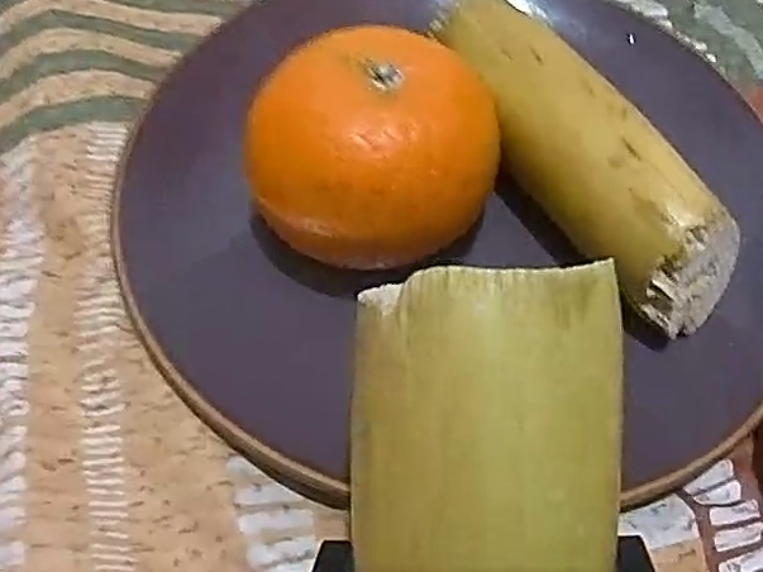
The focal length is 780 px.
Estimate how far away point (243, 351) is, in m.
0.17
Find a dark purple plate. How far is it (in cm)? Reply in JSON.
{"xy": [248, 327], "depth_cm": 17.6}
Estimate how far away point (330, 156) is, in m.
0.17
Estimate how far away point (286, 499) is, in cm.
16.0
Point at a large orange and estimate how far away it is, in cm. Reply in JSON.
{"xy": [368, 132], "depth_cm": 16.7}
